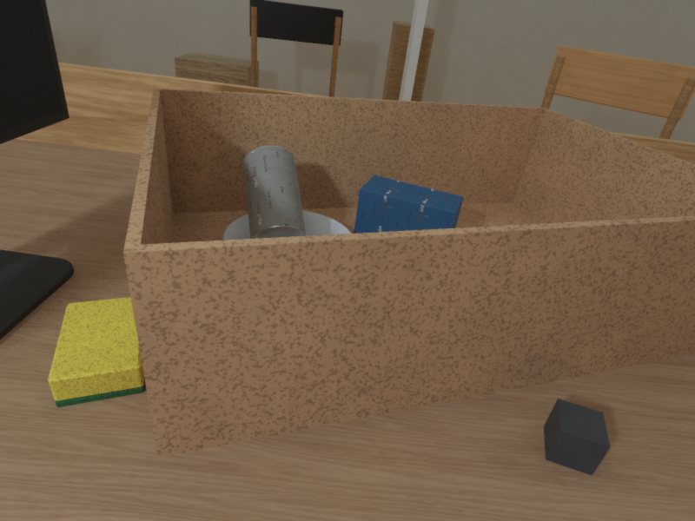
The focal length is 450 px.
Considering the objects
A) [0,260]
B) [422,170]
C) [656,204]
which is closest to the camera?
[0,260]

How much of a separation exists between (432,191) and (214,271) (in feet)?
1.40

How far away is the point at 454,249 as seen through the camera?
30.0 centimetres

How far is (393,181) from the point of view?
63.8 centimetres

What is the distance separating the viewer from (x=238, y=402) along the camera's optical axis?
1.027ft

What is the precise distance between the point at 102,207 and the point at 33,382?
33.3 cm

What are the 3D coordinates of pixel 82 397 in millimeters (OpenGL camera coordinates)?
(-206, -106, -347)

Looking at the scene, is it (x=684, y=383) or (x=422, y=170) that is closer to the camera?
(x=684, y=383)

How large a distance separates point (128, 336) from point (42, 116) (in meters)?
0.32

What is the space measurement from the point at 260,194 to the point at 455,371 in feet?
0.98

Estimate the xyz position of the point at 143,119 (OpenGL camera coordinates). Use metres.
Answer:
(-0.419, 0.290, -0.917)

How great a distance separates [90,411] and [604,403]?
441 mm

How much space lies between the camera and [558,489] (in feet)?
1.09

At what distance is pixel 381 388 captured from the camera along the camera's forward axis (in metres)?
0.35

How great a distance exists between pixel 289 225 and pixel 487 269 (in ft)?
0.85

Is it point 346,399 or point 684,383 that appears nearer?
point 346,399

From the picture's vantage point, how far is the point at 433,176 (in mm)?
734

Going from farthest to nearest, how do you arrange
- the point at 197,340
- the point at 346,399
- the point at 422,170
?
the point at 422,170 > the point at 346,399 > the point at 197,340

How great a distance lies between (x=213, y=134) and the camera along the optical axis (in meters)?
0.59

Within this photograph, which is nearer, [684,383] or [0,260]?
[684,383]

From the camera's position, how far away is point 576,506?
0.32m

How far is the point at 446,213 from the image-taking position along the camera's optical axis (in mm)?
569

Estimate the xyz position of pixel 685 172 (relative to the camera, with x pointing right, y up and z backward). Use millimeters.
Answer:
(402, 105, -531)
